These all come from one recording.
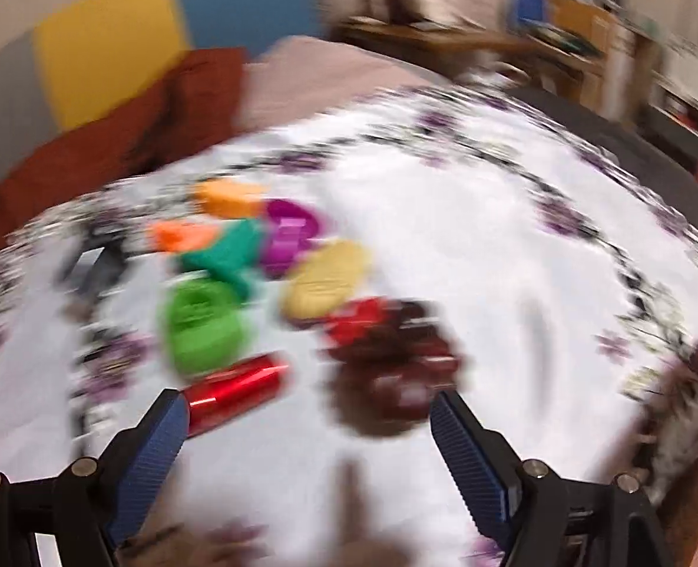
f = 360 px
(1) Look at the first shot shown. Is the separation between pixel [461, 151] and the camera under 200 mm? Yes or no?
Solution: no
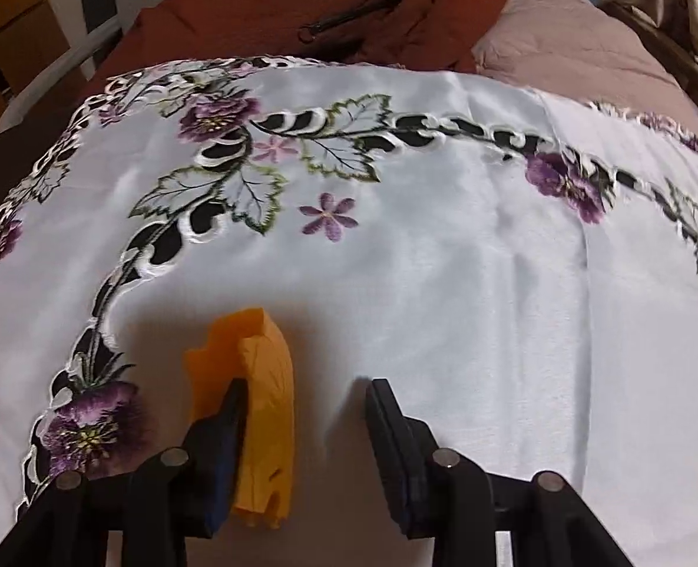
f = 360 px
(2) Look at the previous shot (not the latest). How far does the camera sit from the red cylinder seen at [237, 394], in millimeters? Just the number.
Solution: 175
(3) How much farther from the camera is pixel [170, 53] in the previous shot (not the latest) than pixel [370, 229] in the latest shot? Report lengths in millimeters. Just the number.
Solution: 529
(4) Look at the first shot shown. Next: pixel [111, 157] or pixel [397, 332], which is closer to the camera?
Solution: pixel [397, 332]
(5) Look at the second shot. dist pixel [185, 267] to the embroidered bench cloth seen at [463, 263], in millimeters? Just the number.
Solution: 129
